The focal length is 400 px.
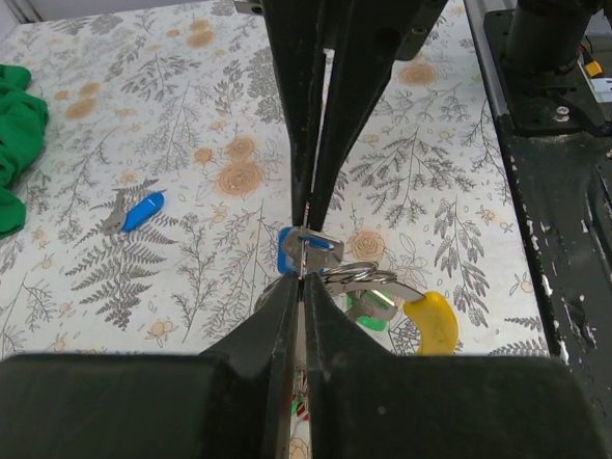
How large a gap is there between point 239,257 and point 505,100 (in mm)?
289

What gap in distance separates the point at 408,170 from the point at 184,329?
225mm

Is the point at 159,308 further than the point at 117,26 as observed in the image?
No

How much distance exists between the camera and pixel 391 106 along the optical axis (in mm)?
404

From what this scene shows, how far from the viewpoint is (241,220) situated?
35.1 centimetres

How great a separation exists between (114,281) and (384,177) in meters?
0.245

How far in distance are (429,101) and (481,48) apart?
0.335 feet

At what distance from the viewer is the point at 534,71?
1.229ft

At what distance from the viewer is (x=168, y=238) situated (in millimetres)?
352

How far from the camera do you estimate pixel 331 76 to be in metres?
0.121

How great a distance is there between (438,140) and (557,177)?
102mm

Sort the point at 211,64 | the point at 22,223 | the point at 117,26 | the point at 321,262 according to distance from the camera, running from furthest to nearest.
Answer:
the point at 117,26 > the point at 211,64 > the point at 22,223 > the point at 321,262

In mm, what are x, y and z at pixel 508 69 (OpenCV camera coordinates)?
(198, -157, 389)

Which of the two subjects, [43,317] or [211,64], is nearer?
[43,317]

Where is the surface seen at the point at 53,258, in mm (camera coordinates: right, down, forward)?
(-227, 26, 361)

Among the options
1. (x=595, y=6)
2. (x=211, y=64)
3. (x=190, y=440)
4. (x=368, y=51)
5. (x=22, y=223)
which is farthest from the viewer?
(x=211, y=64)

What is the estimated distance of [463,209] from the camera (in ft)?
1.047

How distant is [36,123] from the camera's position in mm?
451

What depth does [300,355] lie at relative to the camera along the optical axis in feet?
0.415

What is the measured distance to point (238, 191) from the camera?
14.61 inches

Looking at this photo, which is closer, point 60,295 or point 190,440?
point 190,440

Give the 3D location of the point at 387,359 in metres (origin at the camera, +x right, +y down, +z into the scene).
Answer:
(0.007, 0.011, 0.034)

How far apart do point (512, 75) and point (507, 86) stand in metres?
0.018
